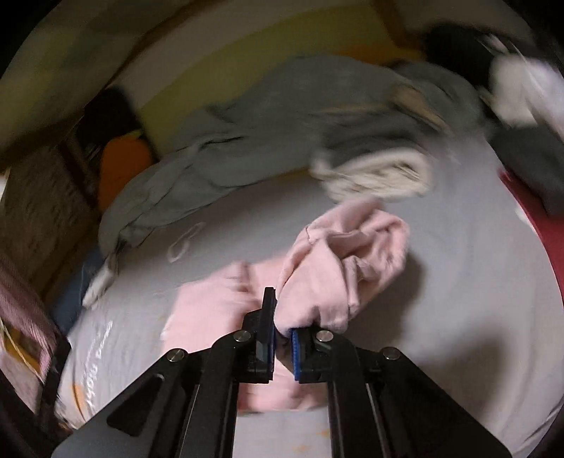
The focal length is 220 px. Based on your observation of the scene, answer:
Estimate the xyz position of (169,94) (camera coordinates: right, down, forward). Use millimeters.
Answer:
(-581, -740, 829)

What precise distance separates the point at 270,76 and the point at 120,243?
90.8 cm

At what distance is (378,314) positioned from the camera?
0.532ft

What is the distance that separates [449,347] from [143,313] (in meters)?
0.452

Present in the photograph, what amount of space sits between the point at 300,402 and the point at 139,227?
0.829 m

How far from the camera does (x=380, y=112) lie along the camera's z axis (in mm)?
406

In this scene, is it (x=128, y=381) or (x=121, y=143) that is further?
(x=121, y=143)

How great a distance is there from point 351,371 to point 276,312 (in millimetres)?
46

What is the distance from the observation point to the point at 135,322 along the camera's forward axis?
1.050ft

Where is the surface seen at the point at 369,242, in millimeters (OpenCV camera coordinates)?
(58, 3, 138)

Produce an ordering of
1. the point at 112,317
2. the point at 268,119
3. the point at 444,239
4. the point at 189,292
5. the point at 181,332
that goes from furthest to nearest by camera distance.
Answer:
the point at 268,119 → the point at 112,317 → the point at 189,292 → the point at 181,332 → the point at 444,239

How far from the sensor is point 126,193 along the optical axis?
750 millimetres

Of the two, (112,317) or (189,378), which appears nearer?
(189,378)

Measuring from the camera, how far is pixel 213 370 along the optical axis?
58 mm

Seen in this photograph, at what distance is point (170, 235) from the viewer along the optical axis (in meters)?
0.581

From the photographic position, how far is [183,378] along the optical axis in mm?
56

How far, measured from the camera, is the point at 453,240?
16.5 cm

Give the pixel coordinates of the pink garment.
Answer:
(338,261)
